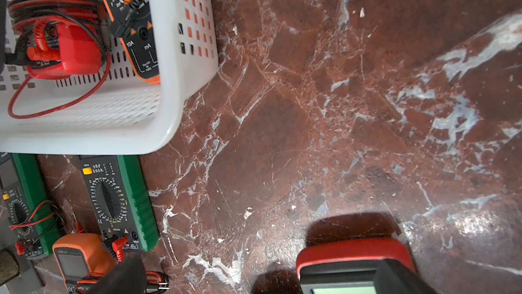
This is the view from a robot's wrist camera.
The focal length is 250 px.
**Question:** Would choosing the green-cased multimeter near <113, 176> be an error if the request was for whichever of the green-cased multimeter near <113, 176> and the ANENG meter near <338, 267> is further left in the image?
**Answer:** No.

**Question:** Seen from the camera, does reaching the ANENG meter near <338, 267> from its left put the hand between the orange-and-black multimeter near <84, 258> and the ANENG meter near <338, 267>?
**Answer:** Yes.

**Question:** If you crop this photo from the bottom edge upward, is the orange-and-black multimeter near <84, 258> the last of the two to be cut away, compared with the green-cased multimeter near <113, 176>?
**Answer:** No.

